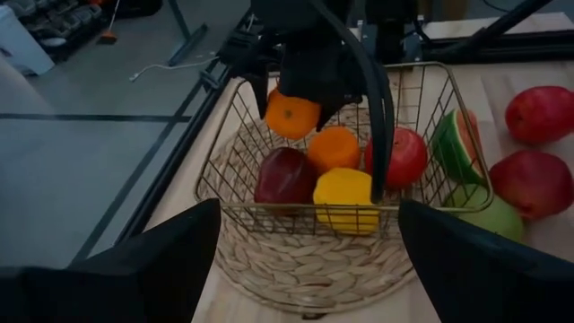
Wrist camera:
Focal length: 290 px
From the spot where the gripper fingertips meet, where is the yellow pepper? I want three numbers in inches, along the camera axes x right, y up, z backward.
[2.2, -0.2, -9.3]

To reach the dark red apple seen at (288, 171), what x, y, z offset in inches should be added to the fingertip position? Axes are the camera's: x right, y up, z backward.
[-0.4, 0.4, -10.4]

